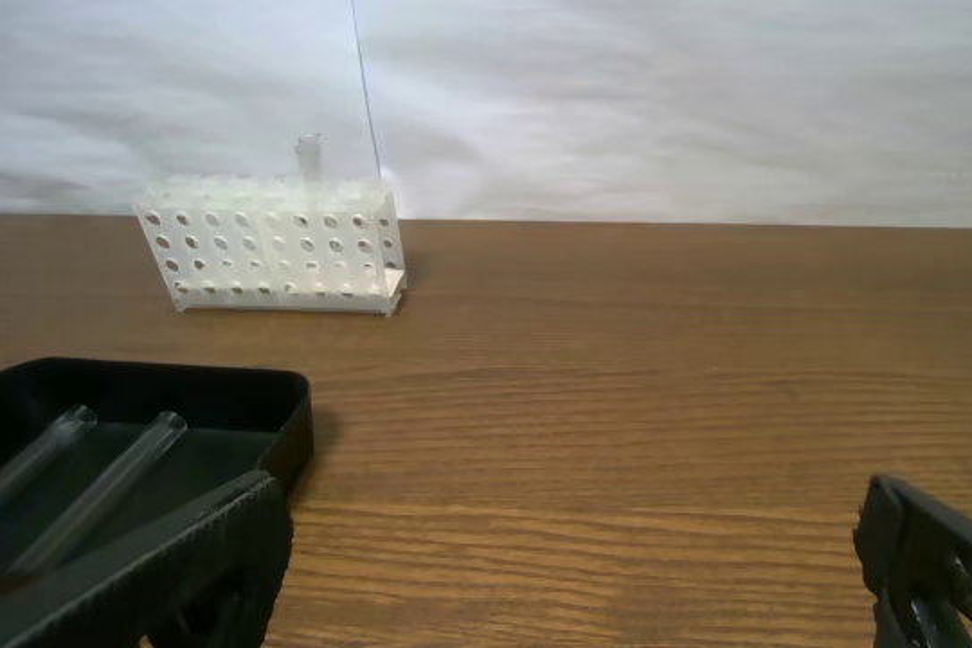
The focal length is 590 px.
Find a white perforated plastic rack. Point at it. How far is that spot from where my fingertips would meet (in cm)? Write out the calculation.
Where the fingertips would meet: at (577, 504), depth ≈ 9.8 cm
White perforated plastic rack: at (263, 243), depth ≈ 44.4 cm
Ahead = object depth - fingertip depth = 44.4 - 9.8 = 34.6 cm
Right of the fingertips ≈ -23.6 cm
Down from the fingertips ≈ -9.5 cm
Distance = √(ahead² + right² + down²) = √(34.6² + (-23.6)² + (-9.5)²) = 42.9 cm
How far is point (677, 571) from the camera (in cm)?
27.4
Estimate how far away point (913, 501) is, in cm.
8.1
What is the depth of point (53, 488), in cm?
31.0
